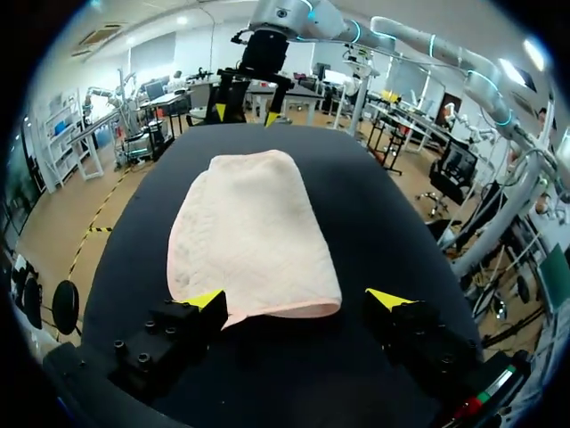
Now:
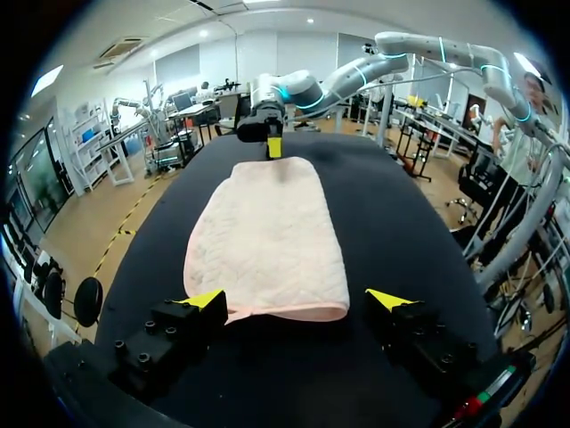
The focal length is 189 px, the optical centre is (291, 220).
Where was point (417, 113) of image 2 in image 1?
[390, 108]
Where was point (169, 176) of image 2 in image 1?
[139, 168]
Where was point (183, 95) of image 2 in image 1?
[156, 84]
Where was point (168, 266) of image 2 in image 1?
[149, 268]
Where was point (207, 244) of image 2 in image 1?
[189, 243]
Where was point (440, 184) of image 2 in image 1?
[410, 177]
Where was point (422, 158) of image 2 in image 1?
[393, 152]
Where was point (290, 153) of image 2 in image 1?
[269, 146]
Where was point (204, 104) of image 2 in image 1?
[176, 94]
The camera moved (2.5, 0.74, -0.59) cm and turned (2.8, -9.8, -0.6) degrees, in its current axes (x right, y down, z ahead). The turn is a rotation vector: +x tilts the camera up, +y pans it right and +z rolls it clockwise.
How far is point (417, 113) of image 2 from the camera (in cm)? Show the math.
Match in image 1: (390, 108)
Lens distortion: too large to triangulate
Depth ≈ 153.8 cm
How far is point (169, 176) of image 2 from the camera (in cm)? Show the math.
Match in image 1: (139, 168)
Lens distortion: too large to triangulate
Depth ≈ 182.4 cm
